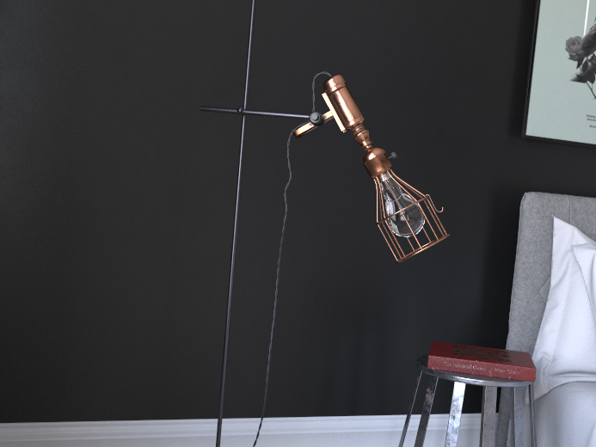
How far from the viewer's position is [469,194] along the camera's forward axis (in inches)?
124

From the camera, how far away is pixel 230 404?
290 cm

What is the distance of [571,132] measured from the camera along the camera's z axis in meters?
3.22

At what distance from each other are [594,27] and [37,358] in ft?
8.48

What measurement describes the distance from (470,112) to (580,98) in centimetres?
51

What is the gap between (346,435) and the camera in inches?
119

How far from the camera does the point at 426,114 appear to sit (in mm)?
3067

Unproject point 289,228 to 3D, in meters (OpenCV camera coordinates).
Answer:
(-0.03, 0.02, 2.93)

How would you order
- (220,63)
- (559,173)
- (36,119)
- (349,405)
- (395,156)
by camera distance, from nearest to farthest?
(395,156) < (36,119) < (220,63) < (349,405) < (559,173)

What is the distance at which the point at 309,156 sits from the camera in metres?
2.93

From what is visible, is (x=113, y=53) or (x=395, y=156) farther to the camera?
(x=113, y=53)

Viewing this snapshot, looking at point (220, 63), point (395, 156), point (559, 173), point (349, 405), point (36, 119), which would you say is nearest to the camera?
point (395, 156)

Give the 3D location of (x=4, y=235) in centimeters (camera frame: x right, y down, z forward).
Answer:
(-98, 4, 263)

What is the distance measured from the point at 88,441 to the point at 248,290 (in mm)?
786

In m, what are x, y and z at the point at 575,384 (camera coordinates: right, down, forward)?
(1.05, 0.61, 2.81)

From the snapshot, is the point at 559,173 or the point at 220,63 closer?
the point at 220,63

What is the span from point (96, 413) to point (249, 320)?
642 millimetres

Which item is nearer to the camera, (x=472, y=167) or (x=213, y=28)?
(x=213, y=28)

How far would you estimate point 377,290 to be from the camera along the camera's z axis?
3.05 meters

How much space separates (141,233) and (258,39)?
825mm

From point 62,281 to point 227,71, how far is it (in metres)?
0.95

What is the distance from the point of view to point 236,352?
289 cm

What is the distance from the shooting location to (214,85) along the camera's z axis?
2.81 m
